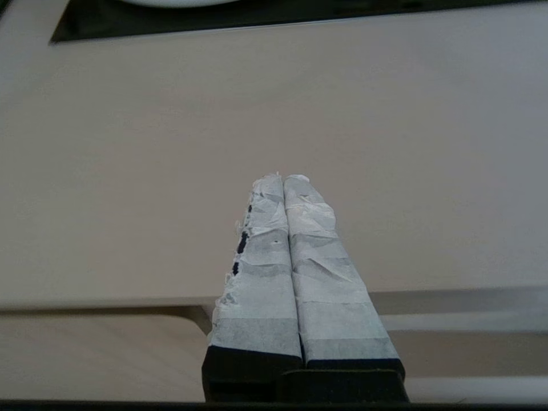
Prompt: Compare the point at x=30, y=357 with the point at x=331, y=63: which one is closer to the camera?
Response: The point at x=30, y=357.

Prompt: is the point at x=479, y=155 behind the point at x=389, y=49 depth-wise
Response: No.

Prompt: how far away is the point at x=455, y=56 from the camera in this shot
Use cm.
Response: 34.1 centimeters.

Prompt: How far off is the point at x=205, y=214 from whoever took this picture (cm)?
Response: 26.0 centimeters.

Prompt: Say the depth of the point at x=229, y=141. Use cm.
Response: 29.9 centimeters.

